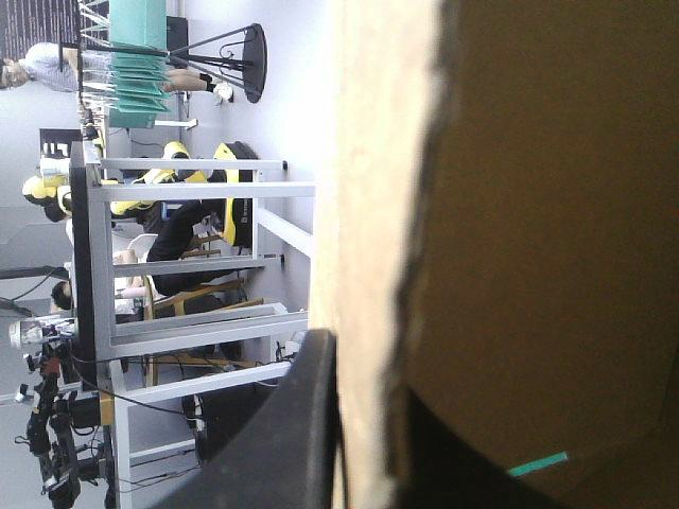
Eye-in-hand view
what's the real distance the spot at column 265, row 423 to the spot at column 21, row 276
Tell me briefly. Answer: I'd say 2.69m.
The spot at column 241, row 400 — depth? Tell me briefly. Answer: Around 2.11m.
What's the distance to the spot at column 211, row 440 from the camera position? Tell me briefly. Answer: 2.07m.
I need to know: is the spot at column 21, row 276 nearer the camera than the spot at column 265, row 423 is? Write 1 for yes and 0 for no. Answer: 0
